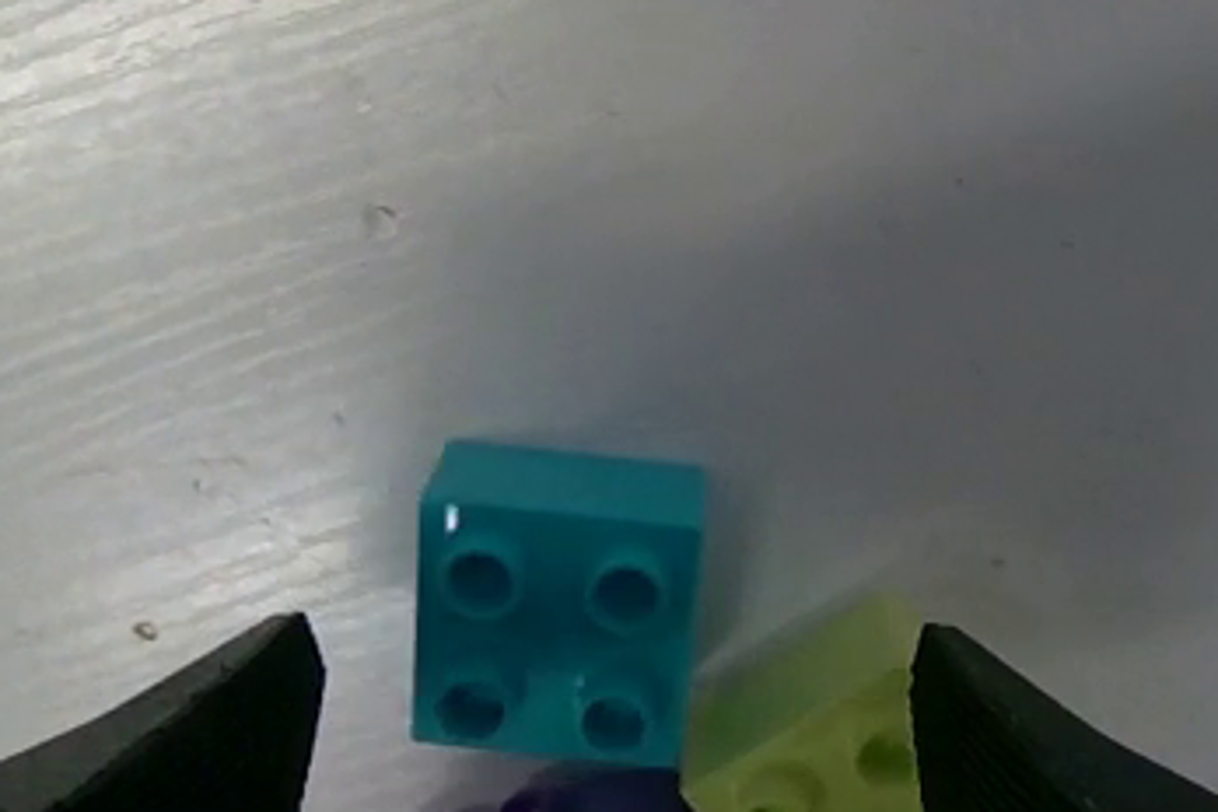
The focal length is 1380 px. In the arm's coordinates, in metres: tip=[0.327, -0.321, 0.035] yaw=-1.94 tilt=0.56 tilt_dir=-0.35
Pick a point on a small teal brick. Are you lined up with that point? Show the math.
Small teal brick: at (554, 558)
Where the gripper would land: (610, 639)
Gap right in the picture ≈ -0.006 m
Gap up in the picture ≈ 0.010 m
Picture right, in the arm's axes = (cos(yaw), sin(yaw)) = (cos(-1.94), sin(-1.94)) = (-0.361, -0.933)
Picture up, in the arm's axes = (-sin(yaw), cos(yaw)) = (0.933, -0.361)
Move = gap right × picture right + gap up × picture up = -0.006 × (-0.361, -0.933) + 0.010 × (0.933, -0.361) = (0.011, 0.002) m
New position = tip + move = (0.327, -0.321) + (0.011, 0.002) = (0.338, -0.319) m
Distance to move = √(0.011² + 0.002²) = 0.011 m
Lined up (within 0.02 m)? 0.011 < 0.02, so yes
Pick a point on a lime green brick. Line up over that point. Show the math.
Lime green brick: at (796, 750)
Where the gripper would land: (610, 639)
Gap right in the picture ≈ 0.021 m
Gap up in the picture ≈ -0.013 m
Picture right, in the arm's axes = (cos(yaw), sin(yaw)) = (cos(-1.94), sin(-1.94)) = (-0.361, -0.933)
Picture up, in the arm's axes = (-sin(yaw), cos(yaw)) = (0.933, -0.361)
Move = gap right × picture right + gap up × picture up = 0.021 × (-0.361, -0.933) + (-0.013) × (0.933, -0.361) = (-0.020, -0.015) m
New position = tip + move = (0.327, -0.321) + (-0.020, -0.015) = (0.307, -0.336) m
Distance to move = √((-0.020)² + (-0.015)²) = 0.025 m
Lined up before moving (within 0.02 m)? 0.025 ≥ 0.02, so no
